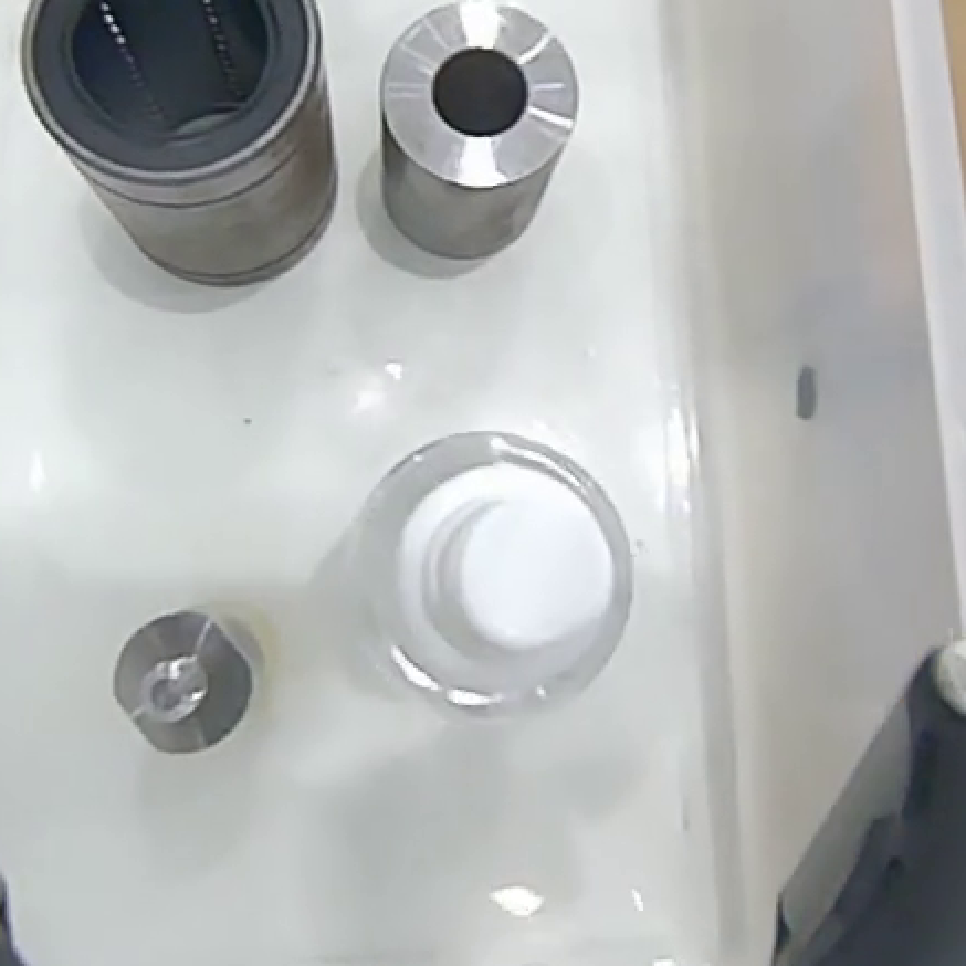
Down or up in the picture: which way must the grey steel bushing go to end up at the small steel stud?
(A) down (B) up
A
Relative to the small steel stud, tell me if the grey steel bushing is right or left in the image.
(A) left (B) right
B
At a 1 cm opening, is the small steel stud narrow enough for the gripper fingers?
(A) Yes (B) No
B
